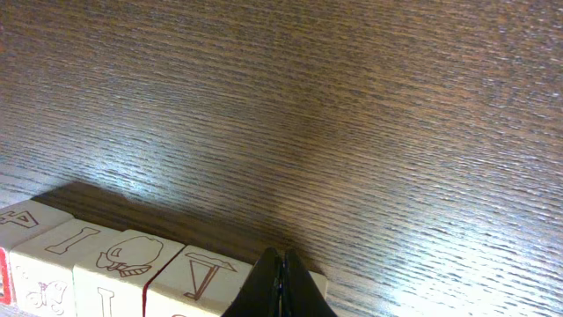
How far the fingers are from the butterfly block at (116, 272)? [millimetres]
62
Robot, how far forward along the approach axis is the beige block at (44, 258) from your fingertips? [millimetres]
12
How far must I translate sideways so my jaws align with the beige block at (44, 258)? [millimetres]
92 to the left
